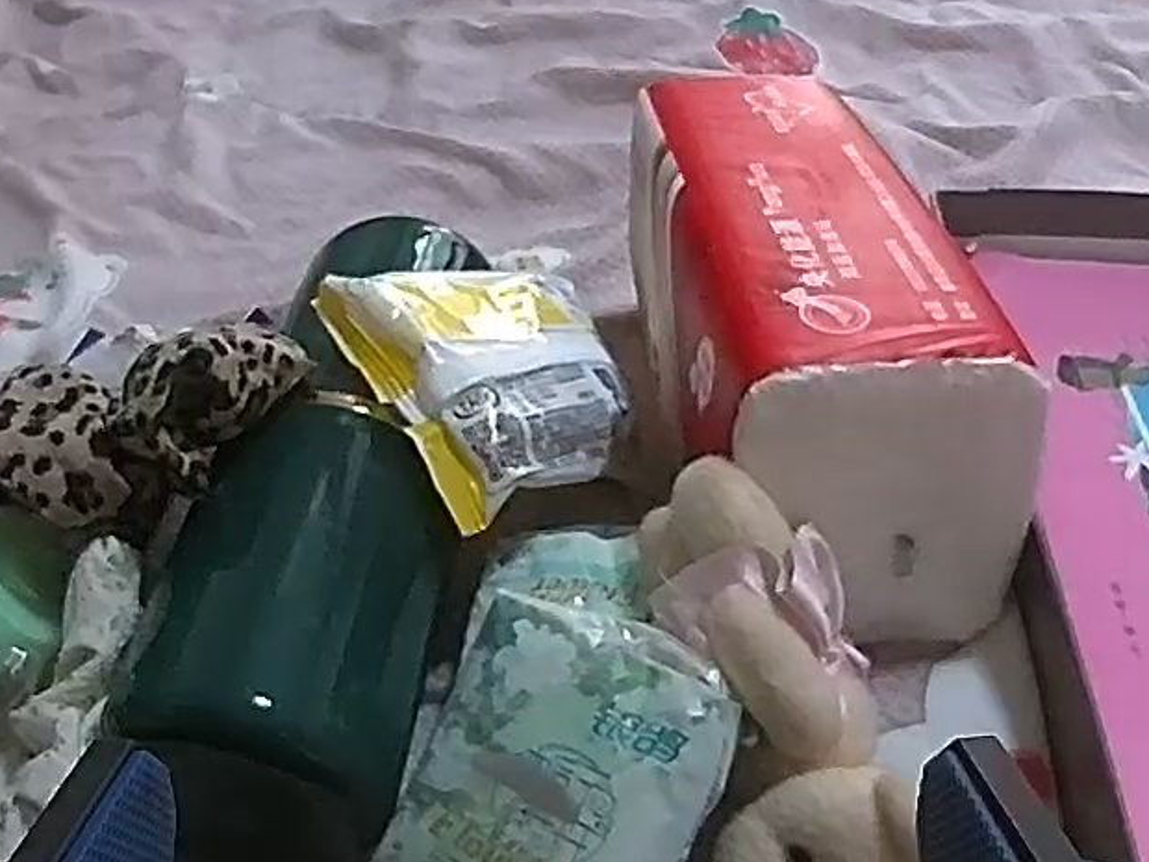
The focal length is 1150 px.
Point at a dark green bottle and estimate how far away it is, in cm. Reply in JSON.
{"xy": [291, 612], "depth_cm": 23.6}
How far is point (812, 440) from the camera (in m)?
0.242
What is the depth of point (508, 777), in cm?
21.6
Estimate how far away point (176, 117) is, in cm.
57.9
